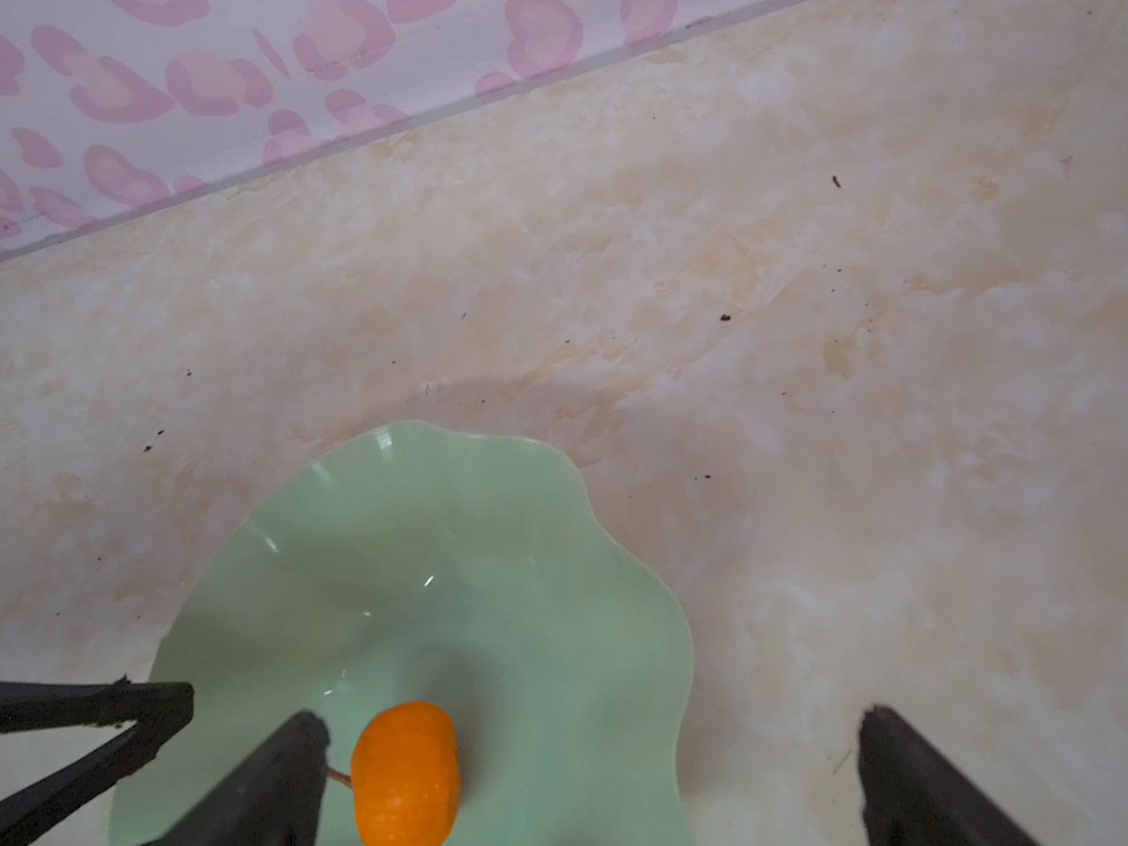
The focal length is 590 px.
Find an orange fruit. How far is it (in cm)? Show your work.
Position in the image: (407, 784)
Endpoints: (352, 787), (459, 777)
Size in pixels = sqrt((459 - 352)^2 + (787 - 777)^2) = 107 px
Real size: about 3.8 cm
Distance from the camera = focal length * real size / size in pixels = 590 * 3.8 / 107 = 21.0 cm
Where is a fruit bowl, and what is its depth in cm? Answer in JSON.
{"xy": [425, 572], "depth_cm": 28.0}
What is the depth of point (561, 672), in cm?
25.3
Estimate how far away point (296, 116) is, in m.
0.469
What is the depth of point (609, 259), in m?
0.344
